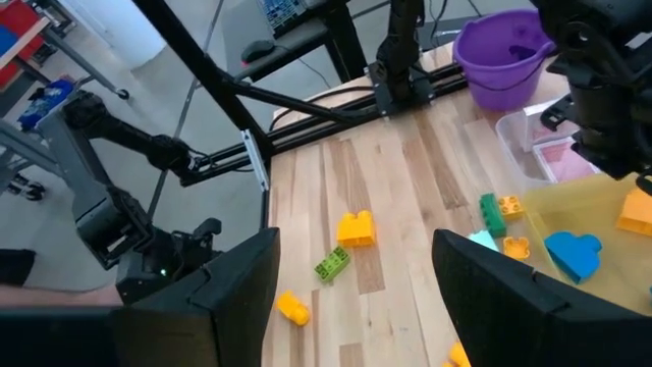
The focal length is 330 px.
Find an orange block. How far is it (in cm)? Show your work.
Pixel: (357, 228)
Edge pixels: (337, 230), (374, 227)
Span in the image = √((374 - 337)² + (230 - 227)²) = 37 px
Physical span ≈ 7.0 cm
Distance from the camera = focal length × physical span / span in the image = 330 × 7.0 / 37 = 62.4 cm
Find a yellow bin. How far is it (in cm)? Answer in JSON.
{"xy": [576, 207], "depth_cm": 49.8}
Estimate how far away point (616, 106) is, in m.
0.323
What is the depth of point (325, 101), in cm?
90.7
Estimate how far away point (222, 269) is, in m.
0.074
